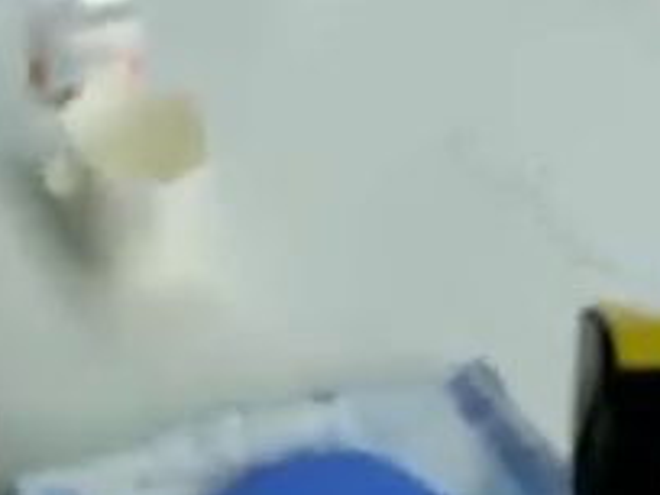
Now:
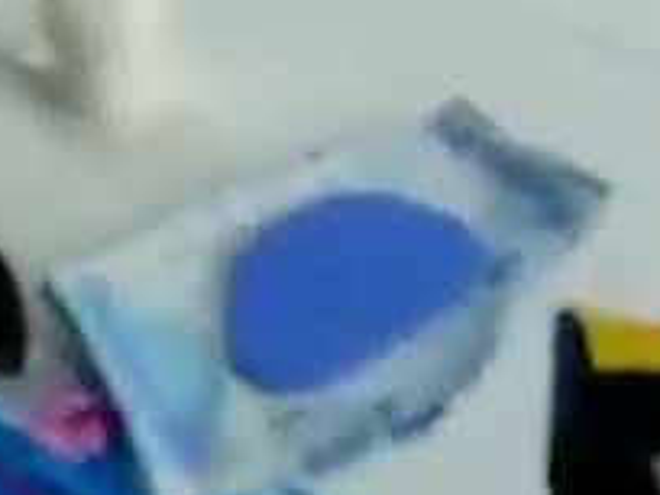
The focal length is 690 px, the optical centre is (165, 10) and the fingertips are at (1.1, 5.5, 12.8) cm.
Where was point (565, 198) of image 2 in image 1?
out of view
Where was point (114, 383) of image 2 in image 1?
out of view
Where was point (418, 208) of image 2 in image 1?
[408, 478]
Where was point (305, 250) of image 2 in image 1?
out of view
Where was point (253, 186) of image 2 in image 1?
[254, 417]
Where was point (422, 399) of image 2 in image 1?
out of view
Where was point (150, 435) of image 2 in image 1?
out of view
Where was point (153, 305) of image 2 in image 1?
out of view
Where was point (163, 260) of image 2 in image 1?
[140, 483]
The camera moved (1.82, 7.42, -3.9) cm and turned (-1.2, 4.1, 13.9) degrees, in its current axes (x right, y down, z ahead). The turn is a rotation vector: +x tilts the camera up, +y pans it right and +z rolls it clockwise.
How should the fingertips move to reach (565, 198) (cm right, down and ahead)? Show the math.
Same point in image 1: out of view, so can't triangulate
Depth ≈ 24.6 cm
Right of the camera ≈ 16.7 cm
Down from the camera ≈ 7.9 cm
Offset = (right, down, depth) - fingertips = (16.7, 7.9, 24.6) - (1.1, 5.5, 12.8) = (15.6, 2.4, 11.8) cm
Between the fingers? no
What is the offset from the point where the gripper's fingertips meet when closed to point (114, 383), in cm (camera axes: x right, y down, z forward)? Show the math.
Same point in image 1: out of view, so can't triangulate
Depth ≈ 19.7 cm
Right of the camera ≈ -1.6 cm
Down from the camera ≈ 11.9 cm
Offset = (right, down, depth) - fingertips = (-1.6, 11.9, 19.7) - (1.1, 5.5, 12.8) = (-2.7, 6.4, 6.9) cm
Between the fingers? no
